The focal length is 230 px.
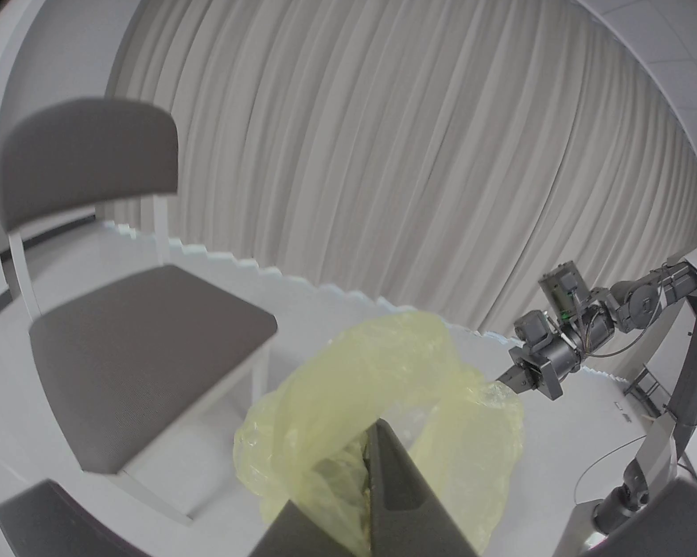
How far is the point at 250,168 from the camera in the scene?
126.5cm

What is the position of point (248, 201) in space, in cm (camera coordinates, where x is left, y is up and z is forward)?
(61.8, 48.7, 134.4)

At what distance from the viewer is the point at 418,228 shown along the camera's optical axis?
1332mm

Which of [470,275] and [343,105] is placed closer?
[343,105]

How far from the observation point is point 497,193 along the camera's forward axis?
120.2cm

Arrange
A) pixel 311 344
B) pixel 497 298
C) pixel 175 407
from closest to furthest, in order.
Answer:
pixel 175 407 < pixel 311 344 < pixel 497 298

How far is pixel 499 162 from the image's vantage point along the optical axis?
1.11m

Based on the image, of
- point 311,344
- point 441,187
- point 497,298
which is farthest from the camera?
point 497,298

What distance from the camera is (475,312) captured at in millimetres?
1495

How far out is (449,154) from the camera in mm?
1153

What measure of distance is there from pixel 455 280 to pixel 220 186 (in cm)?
164.3

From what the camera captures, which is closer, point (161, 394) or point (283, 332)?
point (161, 394)

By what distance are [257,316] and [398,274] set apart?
1.16 metres

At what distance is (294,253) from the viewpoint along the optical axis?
1.46 metres

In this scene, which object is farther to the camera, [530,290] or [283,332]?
[530,290]

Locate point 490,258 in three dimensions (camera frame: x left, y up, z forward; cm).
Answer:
(-91.5, 14.2, 133.4)

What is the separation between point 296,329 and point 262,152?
1.05m

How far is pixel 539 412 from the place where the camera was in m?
0.92

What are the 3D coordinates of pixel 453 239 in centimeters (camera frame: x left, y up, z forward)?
(-63.6, 24.8, 132.5)

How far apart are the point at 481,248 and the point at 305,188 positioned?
114.0 cm

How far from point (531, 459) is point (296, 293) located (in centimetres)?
151.2

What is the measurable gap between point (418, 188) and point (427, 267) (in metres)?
0.49

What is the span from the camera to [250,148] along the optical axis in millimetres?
1228
